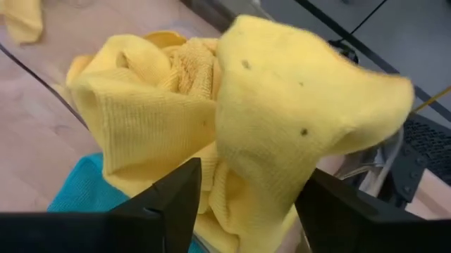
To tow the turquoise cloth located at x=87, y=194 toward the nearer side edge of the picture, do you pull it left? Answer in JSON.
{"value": "yes"}

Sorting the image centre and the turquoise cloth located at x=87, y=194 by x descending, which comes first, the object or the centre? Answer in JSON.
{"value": "the centre"}

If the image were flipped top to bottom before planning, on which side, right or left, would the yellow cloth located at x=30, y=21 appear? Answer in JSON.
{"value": "left"}

